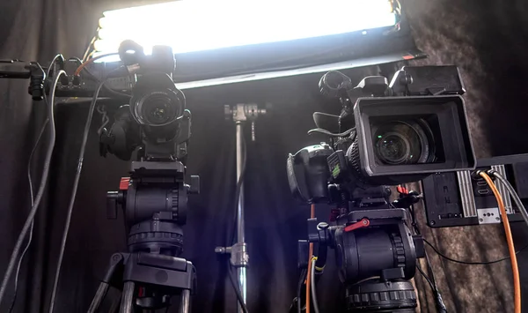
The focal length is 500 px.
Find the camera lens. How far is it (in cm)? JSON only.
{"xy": [403, 143], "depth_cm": 78.8}
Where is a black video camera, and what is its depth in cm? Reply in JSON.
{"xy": [385, 133], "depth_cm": 79.1}
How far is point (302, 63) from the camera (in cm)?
110.5
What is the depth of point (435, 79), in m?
0.797
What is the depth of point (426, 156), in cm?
78.3
